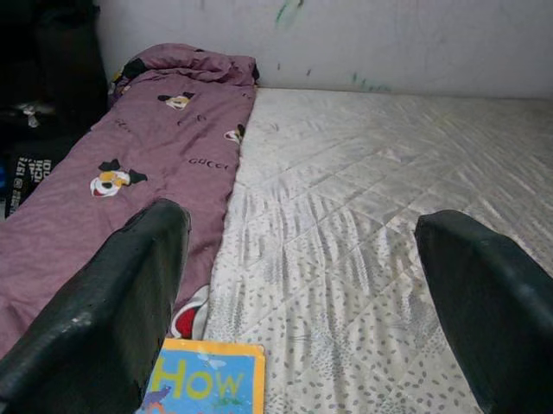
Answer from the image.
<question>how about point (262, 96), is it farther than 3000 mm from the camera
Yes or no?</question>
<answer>No</answer>
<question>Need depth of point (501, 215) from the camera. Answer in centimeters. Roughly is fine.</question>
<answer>76 cm</answer>
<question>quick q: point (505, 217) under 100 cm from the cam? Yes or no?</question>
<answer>Yes</answer>
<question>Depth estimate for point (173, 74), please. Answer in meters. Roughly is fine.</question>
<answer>1.27 m</answer>
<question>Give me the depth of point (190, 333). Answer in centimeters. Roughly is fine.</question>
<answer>47 cm</answer>
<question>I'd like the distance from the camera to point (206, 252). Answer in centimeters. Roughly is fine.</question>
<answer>60 cm</answer>
